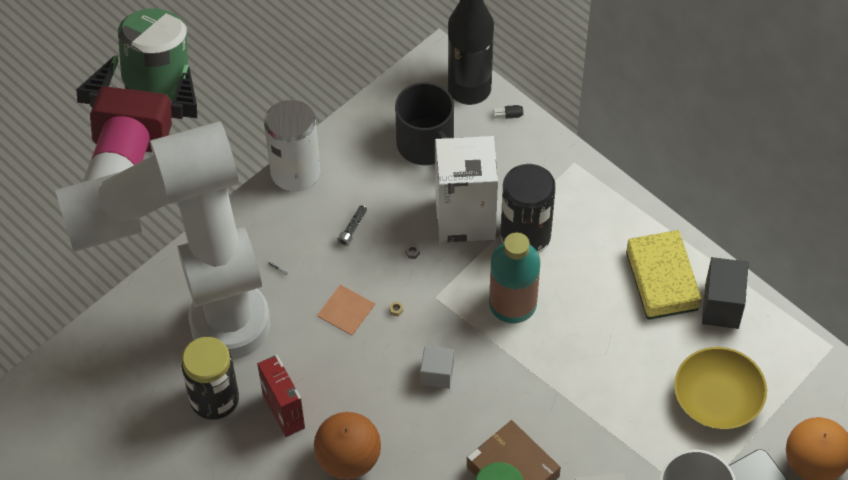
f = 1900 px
lens-to-can @ 292,145 distance ... 2.41m
lens-to-jar @ 152,51 distance ... 2.37m
lens-to-tile @ 346,310 distance ... 2.41m
lens-to-point 113,413 distance ... 2.33m
lens-to-sponge @ 663,274 distance ... 2.40m
lens-to-point 122,124 distance ... 2.29m
distance from the tile @ 346,310 to the jar @ 152,51 ... 0.41m
